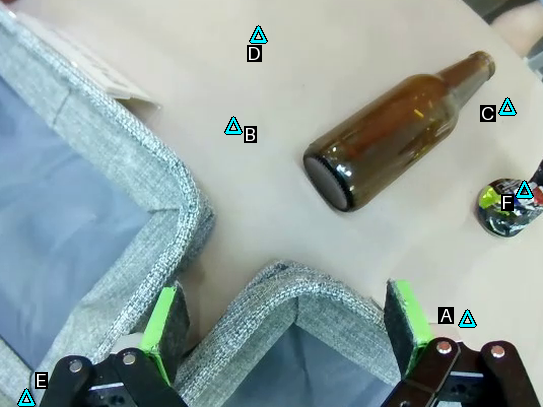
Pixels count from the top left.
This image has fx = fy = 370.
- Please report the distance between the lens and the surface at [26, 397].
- 200 millimeters
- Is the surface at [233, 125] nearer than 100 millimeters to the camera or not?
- nope
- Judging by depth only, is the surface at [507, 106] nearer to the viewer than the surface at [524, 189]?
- nope
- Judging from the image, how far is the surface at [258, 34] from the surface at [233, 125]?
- 82 millimeters
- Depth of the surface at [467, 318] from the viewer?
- 274 millimeters
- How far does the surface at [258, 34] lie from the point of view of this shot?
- 277 millimeters
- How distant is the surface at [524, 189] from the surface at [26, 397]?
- 407 millimeters
